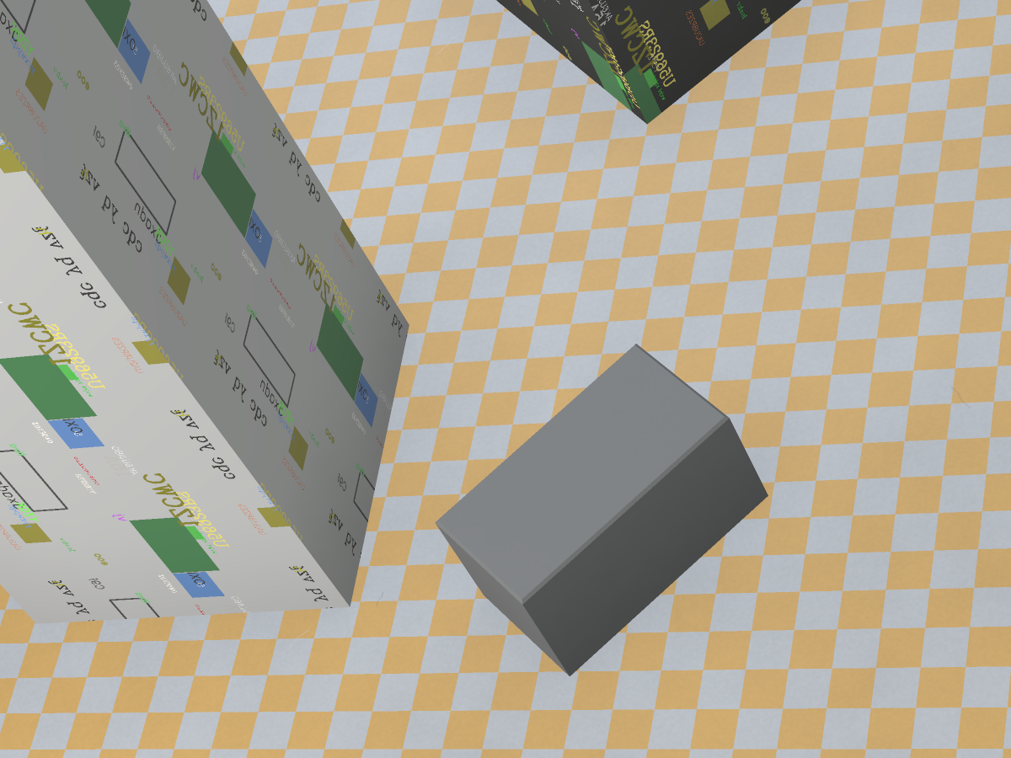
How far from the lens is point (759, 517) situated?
1.808 ft

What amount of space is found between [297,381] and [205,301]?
40 mm

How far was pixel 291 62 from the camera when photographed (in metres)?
0.675

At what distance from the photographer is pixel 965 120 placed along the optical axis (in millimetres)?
592

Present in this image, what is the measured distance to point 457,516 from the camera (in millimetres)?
540

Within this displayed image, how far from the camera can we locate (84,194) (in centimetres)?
48.5

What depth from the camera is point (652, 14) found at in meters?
0.604

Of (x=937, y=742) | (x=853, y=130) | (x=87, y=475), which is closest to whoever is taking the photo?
(x=937, y=742)

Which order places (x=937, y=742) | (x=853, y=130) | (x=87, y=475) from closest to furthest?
(x=937, y=742), (x=87, y=475), (x=853, y=130)

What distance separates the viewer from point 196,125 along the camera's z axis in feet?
1.725

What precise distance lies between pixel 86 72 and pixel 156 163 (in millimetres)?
27

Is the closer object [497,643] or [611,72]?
[497,643]

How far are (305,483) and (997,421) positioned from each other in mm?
135

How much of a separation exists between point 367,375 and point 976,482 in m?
0.130

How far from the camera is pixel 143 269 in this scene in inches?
19.78

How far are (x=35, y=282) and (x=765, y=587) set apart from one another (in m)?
0.150

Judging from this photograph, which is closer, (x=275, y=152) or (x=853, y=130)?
(x=275, y=152)

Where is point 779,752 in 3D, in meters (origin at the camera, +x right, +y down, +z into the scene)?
(0.050, 0.068, 0.519)

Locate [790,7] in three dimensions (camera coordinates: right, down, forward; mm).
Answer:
(63, -82, 627)

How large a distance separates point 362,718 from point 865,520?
0.105m

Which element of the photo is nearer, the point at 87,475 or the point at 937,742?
the point at 937,742

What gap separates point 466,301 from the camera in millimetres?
611

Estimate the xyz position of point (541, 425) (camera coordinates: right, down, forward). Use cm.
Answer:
(0.7, 1.0, 58.3)
